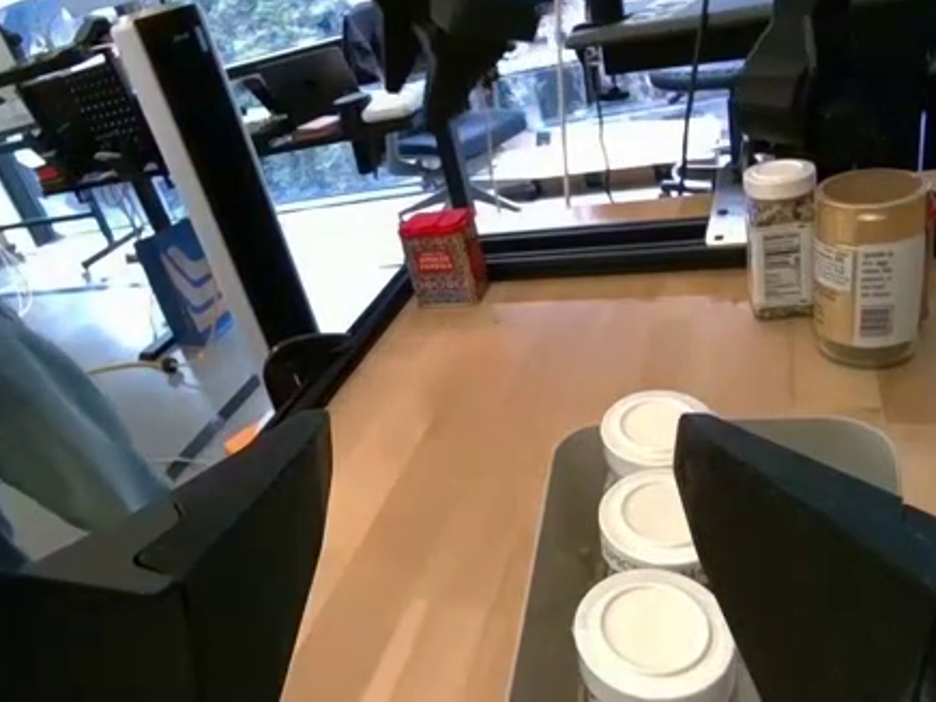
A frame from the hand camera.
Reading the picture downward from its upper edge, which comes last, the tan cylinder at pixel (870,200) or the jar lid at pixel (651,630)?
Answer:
The jar lid.
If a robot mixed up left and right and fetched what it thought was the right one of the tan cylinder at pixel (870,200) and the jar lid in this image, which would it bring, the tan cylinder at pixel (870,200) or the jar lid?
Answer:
The jar lid.
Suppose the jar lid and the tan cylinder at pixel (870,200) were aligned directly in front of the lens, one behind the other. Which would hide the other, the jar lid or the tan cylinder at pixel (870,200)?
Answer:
The jar lid.
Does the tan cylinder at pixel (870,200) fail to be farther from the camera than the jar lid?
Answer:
No.
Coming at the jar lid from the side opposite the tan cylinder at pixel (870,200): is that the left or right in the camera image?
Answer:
Left.
